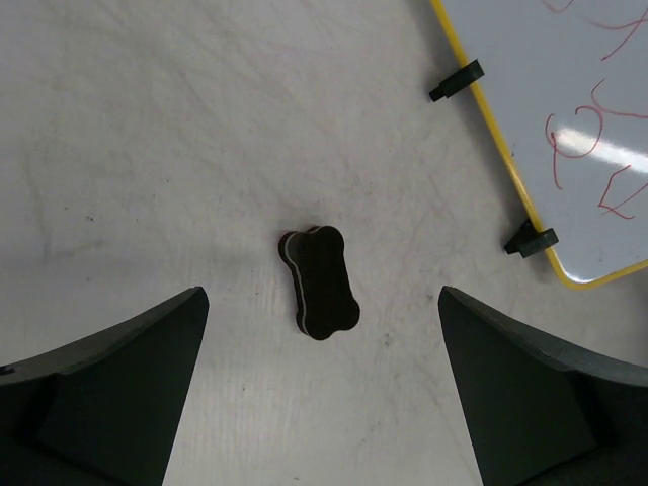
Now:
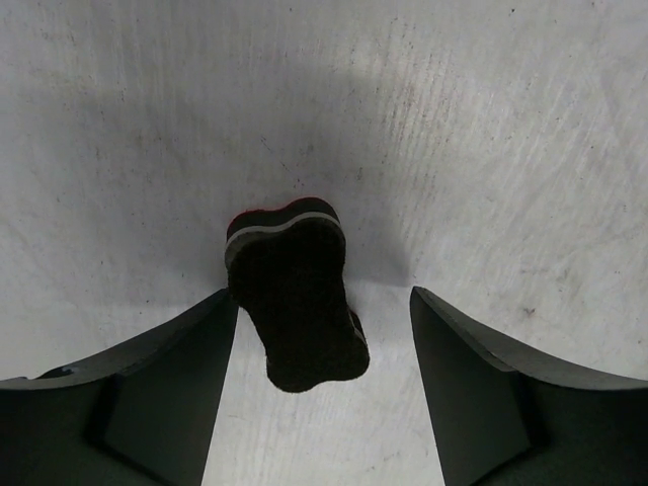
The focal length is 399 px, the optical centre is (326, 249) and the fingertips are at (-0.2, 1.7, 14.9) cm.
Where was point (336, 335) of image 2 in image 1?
[342, 296]
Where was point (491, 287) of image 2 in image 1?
[409, 280]
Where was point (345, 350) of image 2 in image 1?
[347, 306]
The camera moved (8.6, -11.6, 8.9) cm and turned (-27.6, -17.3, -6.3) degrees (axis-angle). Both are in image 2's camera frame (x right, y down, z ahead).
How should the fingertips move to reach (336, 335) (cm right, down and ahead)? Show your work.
Same point in image 1: (342, 296)
Lens distortion: small
With the camera's turn undone = (342, 296) rotated by (27.6, 17.3, 6.3) degrees = (481, 101)
Disparity in y = 101 - 335 = -234 px
Pixels from centre = 101 - 249 = -148 px
Depth = (focal length * move down - pixels from centre * move ahead) / disparity = (399 * (-11.6) - (-148) * 8.9) / (-234) = (-4628.4 - (-1317.2)) / (-234) = -3311.2 / (-234) = 14.2 cm
Right of the camera = (x - centre x) * depth / focal length = (336 - 326) * 14.2 / 399 = 0.4 cm
Down from the camera = (y - centre y) * depth / focal length = (335 - 249) * 14.2 / 399 = 3.1 cm
From the fingertips = (right, down, depth) - fingertips = (0.4, 3.1, 14.2) - (-0.2, 1.7, 14.9) = (0.6, 1.4, -0.7) cm
Is that point where the fingertips would close? yes
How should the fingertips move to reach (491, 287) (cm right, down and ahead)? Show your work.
Same point in image 1: (409, 280)
Lens distortion: small
With the camera's turn undone = (409, 280) rotated by (27.6, 17.3, 6.3) degrees = (571, 87)
Disparity in y = 87 - 287 = -200 px
Pixels from centre = 87 - 249 = -162 px
Depth = (focal length * move down - pixels from centre * move ahead) / disparity = (399 * (-11.6) - (-162) * 8.9) / (-200) = (-4628.4 - (-1441.8)) / (-200) = -3186.6 / (-200) = 15.9 cm
Right of the camera = (x - centre x) * depth / focal length = (491 - 326) * 15.9 / 399 = 6.6 cm
Down from the camera = (y - centre y) * depth / focal length = (287 - 249) * 15.9 / 399 = 1.5 cm
From the fingertips = (right, down, depth) - fingertips = (6.6, 1.5, 15.9) - (-0.2, 1.7, 14.9) = (6.8, -0.2, 1.0) cm
Is that point where the fingertips would close? no
